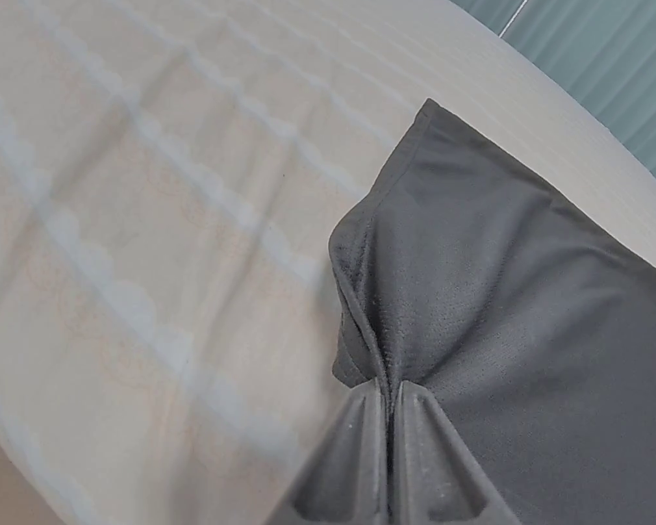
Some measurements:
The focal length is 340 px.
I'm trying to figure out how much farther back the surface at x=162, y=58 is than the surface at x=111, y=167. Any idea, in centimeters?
5.8 centimetres
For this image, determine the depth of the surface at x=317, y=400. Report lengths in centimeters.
15.0 centimetres
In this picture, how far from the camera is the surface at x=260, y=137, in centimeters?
22.2 centimetres
